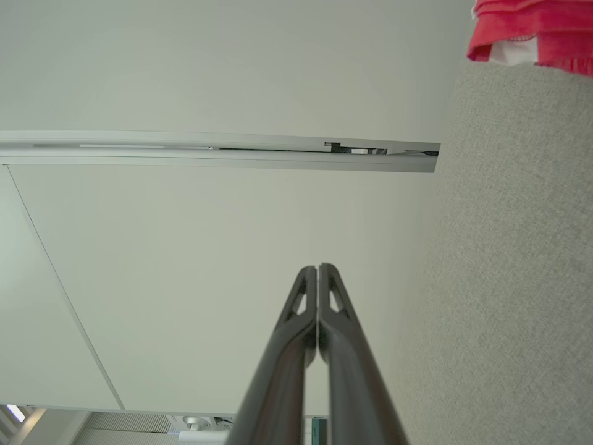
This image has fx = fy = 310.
Quick one: depth of pixel [417, 165] (inches)? Round it. Number only. 27
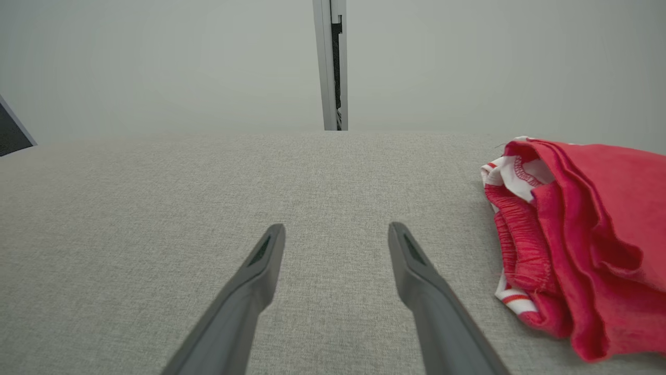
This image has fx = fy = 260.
Quick one: depth of pixel [174, 64] (inches)? Round it. Number only. 25
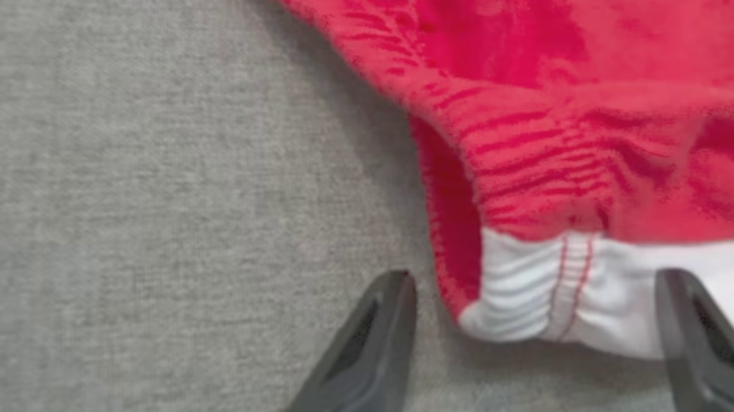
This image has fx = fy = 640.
Quick one: depth of pixel [394, 5] (inches)? Round it. Number only. 6
